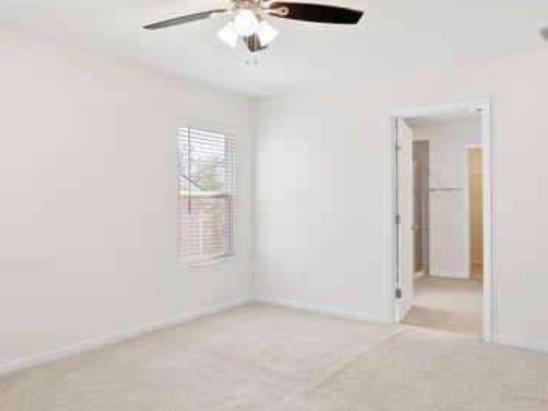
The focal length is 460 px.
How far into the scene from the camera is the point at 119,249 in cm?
408

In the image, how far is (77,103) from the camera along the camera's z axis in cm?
376

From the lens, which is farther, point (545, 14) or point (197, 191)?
point (197, 191)

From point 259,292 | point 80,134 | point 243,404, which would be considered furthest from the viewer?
point 259,292

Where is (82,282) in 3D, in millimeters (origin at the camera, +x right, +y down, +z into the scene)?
(-1596, 637, 3796)

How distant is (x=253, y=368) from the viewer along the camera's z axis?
135 inches

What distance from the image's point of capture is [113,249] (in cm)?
403

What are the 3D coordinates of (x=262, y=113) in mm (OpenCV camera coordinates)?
(-143, -1098, 5560)

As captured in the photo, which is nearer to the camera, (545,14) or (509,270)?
(545,14)

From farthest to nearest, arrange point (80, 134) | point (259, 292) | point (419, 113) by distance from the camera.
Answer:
point (259, 292) > point (419, 113) > point (80, 134)

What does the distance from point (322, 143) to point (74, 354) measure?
319cm

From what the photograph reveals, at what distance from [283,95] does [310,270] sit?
2025 millimetres

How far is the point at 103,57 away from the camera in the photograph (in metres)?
3.96

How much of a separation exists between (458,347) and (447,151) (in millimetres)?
4363

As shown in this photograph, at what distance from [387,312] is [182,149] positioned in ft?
8.69

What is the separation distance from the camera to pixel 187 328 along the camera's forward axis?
4.45m

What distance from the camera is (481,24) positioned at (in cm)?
333

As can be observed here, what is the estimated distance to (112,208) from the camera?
158 inches

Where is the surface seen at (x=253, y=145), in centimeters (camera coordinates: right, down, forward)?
(-26, -73, 565)

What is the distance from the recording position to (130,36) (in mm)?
3485

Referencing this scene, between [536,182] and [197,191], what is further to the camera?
[197,191]

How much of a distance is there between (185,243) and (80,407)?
7.18 feet

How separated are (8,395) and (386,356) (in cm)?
272
